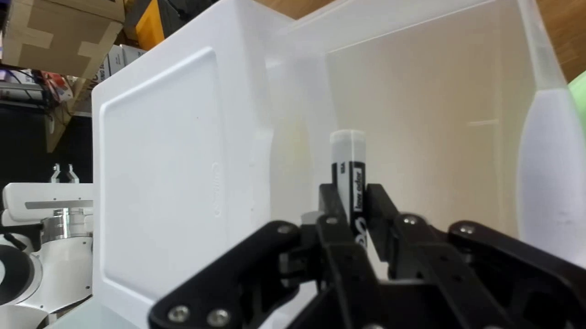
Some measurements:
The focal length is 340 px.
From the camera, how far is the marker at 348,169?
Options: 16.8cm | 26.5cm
16.8cm
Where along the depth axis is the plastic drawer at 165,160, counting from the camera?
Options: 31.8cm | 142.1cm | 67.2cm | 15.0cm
31.8cm
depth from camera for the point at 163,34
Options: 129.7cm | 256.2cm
256.2cm
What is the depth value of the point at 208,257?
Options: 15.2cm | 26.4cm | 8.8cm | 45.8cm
26.4cm
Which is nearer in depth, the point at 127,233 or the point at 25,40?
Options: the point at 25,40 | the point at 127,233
the point at 127,233
